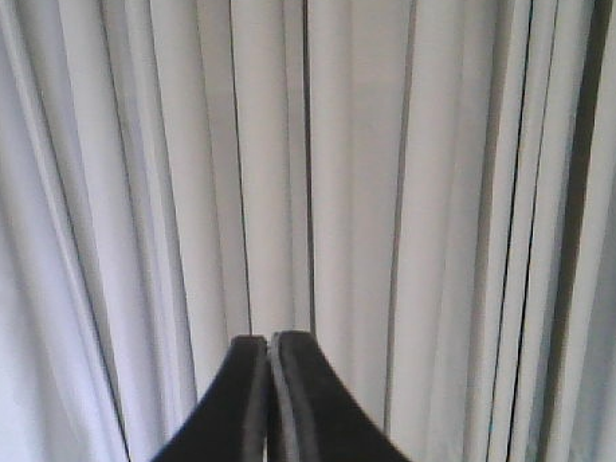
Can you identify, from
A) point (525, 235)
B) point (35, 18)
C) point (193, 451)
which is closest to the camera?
point (193, 451)

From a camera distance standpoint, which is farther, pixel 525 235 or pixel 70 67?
pixel 525 235

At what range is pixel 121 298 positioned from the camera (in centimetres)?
110.7

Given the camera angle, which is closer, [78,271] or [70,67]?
[70,67]

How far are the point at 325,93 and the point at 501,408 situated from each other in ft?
2.113

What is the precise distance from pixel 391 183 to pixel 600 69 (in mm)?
339

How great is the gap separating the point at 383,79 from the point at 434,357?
1.639 ft

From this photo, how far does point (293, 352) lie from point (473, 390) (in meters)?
1.173

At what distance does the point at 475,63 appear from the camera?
3.290ft

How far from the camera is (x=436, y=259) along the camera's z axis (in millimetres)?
1094

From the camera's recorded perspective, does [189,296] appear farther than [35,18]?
Yes

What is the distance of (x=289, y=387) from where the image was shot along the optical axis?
96mm

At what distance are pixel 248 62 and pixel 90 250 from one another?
1.376 feet

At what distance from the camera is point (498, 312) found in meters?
1.126

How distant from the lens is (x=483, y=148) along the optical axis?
107.0 cm

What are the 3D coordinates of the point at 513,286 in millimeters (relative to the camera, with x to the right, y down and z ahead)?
(331, 89, 1101)

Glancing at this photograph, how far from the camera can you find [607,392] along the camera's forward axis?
3.955 ft

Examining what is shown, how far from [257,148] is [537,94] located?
412 millimetres

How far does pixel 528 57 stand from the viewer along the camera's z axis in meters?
0.975

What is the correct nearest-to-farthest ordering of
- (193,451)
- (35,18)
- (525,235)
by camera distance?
(193,451) → (35,18) → (525,235)

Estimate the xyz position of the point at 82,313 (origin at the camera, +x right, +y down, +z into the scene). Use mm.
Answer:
(-380, 140, 1116)

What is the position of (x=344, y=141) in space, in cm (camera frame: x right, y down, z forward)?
(5.6, -13.4, 100.0)

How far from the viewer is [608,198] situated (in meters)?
1.045
